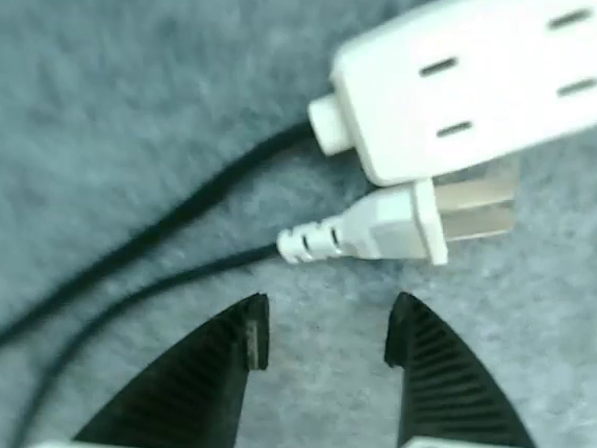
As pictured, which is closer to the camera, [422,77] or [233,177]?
[422,77]

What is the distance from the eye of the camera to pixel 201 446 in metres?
0.081

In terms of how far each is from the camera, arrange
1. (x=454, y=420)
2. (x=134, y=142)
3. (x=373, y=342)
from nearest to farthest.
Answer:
(x=454, y=420), (x=134, y=142), (x=373, y=342)

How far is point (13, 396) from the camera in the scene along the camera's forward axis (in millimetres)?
142

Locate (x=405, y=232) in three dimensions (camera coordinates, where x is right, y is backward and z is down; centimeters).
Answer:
(2.3, -9.9, 0.2)

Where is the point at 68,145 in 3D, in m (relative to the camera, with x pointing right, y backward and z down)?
(-0.053, -0.108, -0.018)

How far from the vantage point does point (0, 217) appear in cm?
11.7

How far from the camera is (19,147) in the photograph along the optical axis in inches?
4.30

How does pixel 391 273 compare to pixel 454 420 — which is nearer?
pixel 454 420

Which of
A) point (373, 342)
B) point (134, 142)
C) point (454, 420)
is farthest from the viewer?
point (373, 342)

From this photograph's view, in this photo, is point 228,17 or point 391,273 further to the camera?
point 391,273

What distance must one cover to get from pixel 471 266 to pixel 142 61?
9.0cm

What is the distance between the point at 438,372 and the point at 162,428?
5.3 centimetres

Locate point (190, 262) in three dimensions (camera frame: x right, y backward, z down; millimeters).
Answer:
(-28, -120, 10)

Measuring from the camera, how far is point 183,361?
0.327 ft

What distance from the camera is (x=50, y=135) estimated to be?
0.108 metres

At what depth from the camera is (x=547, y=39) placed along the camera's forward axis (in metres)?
0.081

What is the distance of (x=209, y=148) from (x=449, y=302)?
0.235ft

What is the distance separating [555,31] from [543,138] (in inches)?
0.73

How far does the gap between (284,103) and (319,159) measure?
1.5 centimetres

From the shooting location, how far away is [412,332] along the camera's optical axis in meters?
0.104

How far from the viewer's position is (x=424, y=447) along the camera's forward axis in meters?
0.077

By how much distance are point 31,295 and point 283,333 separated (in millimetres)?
68
